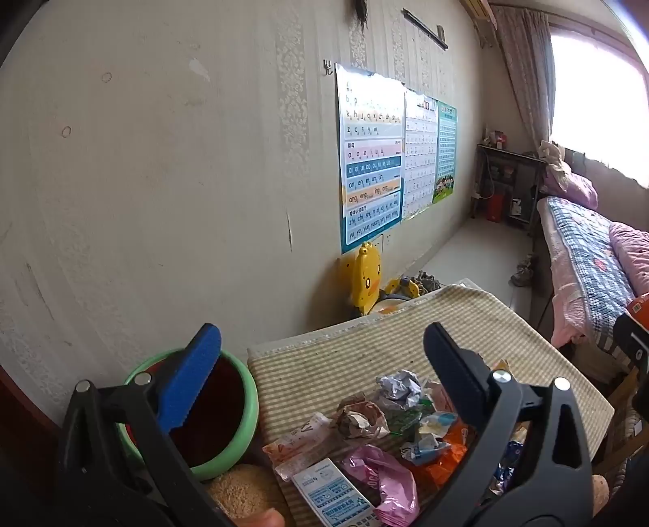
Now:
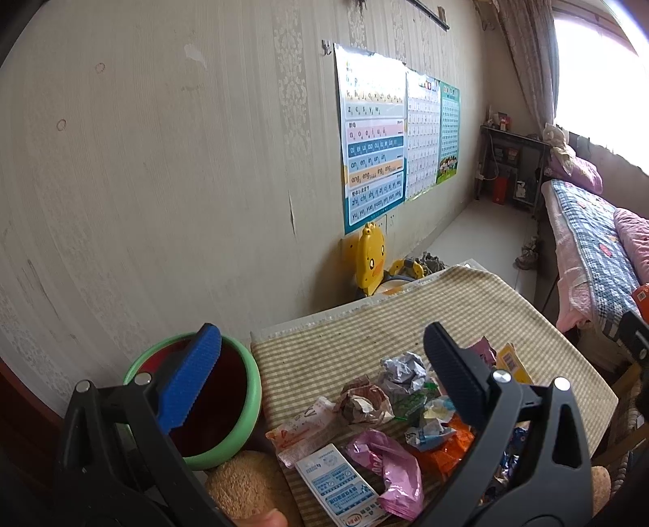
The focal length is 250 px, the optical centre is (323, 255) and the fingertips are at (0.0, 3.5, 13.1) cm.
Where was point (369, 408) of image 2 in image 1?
[365, 424]
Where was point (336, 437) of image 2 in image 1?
[332, 452]
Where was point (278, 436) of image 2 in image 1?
[275, 450]
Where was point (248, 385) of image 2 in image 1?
[246, 399]
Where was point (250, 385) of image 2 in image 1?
[247, 399]
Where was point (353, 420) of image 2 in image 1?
[350, 436]
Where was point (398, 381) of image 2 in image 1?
[394, 398]
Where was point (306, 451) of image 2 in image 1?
[303, 465]
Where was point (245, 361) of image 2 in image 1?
[242, 376]
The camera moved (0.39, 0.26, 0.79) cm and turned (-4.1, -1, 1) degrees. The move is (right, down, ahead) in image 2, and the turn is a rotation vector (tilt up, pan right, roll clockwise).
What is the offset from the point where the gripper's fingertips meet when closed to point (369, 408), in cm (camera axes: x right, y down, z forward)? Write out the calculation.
In image 1: (365, 424)
Lens distortion: too large to triangulate
Depth by eye ≈ 21.9 cm
Right of the camera ≈ 4.7 cm
Down from the camera ≈ 15.8 cm
Offset = (right, down, depth) - fingertips = (4.7, 15.8, 21.9) - (0.0, 3.5, 13.1) = (4.7, 12.3, 8.8) cm
Between the fingers? no
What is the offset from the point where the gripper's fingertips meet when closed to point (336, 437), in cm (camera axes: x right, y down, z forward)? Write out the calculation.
In image 1: (332, 452)
Lens distortion: too large to triangulate
Depth by eye ≈ 24.4 cm
Right of the camera ≈ 1.6 cm
Down from the camera ≈ 22.1 cm
Offset = (right, down, depth) - fingertips = (1.6, 22.1, 24.4) - (0.0, 3.5, 13.1) = (1.6, 18.6, 11.3) cm
Between the fingers? no
